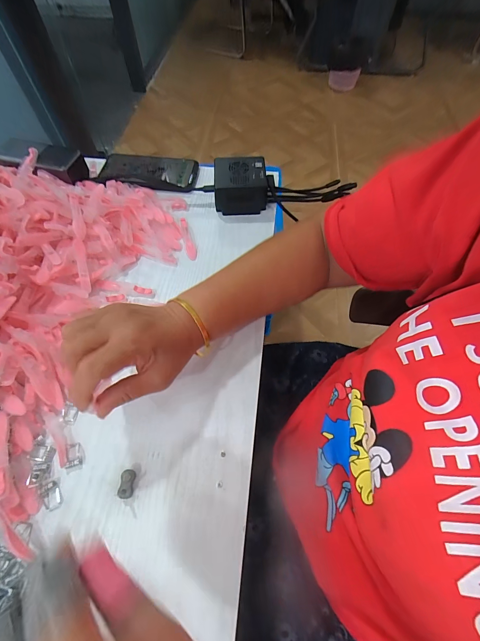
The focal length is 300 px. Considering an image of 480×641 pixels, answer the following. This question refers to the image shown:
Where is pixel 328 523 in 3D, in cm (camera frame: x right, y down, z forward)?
(9.5, 21.8, 32.2)

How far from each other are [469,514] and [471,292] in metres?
0.140

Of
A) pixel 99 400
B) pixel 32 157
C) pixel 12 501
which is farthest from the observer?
pixel 32 157

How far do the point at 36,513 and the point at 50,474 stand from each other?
32 mm

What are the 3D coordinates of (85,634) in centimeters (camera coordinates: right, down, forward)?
(-6.7, 13.6, 13.0)

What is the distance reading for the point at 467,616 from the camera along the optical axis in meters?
0.164

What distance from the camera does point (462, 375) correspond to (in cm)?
21.5

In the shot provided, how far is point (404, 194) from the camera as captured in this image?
241mm

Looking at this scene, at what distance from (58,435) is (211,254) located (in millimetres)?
287

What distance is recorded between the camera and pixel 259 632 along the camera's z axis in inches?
13.90

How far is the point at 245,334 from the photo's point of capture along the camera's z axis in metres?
0.358

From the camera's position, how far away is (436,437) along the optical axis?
0.222 metres

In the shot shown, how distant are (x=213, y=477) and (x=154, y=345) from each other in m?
0.145

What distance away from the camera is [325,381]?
42.4cm

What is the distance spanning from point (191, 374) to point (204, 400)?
34mm

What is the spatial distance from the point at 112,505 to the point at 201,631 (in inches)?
4.80

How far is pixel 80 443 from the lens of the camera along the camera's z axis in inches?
11.94

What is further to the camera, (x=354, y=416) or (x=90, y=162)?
(x=90, y=162)

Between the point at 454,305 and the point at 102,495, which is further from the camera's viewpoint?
the point at 102,495

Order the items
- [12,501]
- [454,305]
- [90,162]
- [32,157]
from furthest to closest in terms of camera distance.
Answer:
[90,162] > [32,157] > [12,501] > [454,305]

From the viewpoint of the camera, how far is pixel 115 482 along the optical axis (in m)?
0.286

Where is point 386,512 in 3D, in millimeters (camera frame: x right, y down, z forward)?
(109, 143, 224)
